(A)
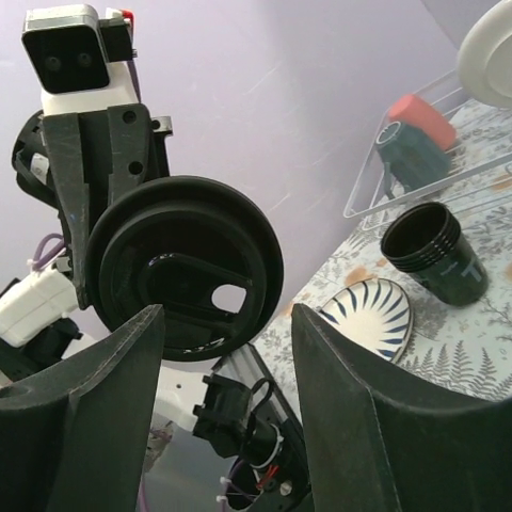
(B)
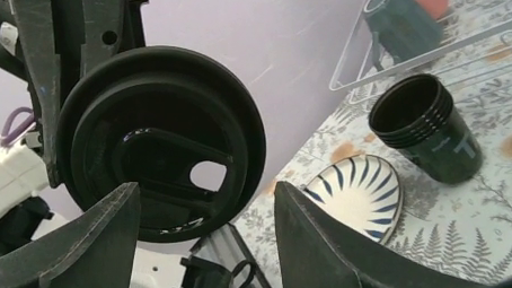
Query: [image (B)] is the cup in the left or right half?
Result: right
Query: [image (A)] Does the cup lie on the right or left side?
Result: right
